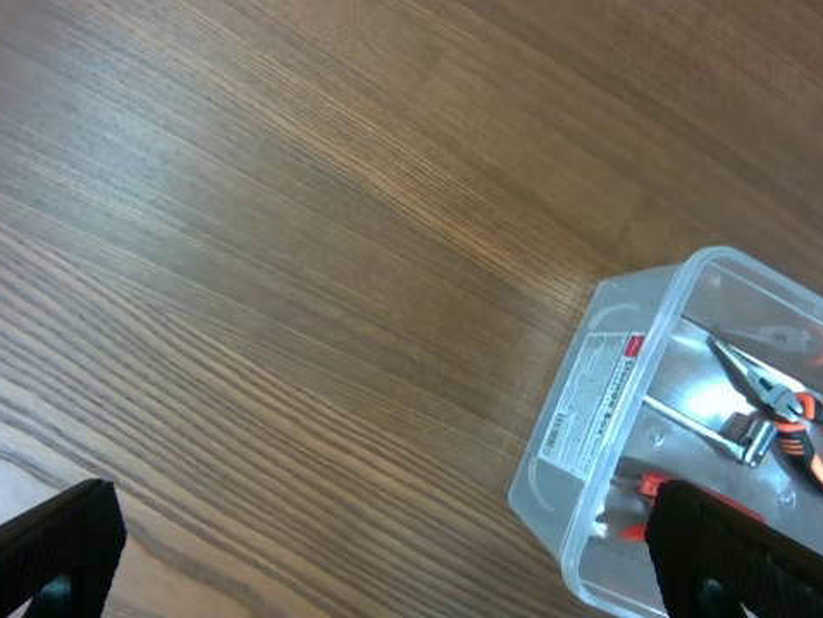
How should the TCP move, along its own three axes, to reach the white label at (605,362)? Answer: right: 4.6 inches, down: 3.4 inches, forward: 7.4 inches
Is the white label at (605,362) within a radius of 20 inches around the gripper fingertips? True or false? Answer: true
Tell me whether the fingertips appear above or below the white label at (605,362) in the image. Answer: below
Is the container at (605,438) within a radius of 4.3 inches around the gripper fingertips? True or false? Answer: false
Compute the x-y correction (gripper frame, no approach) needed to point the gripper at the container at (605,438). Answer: right: 4.1 inches, down: 3.9 inches
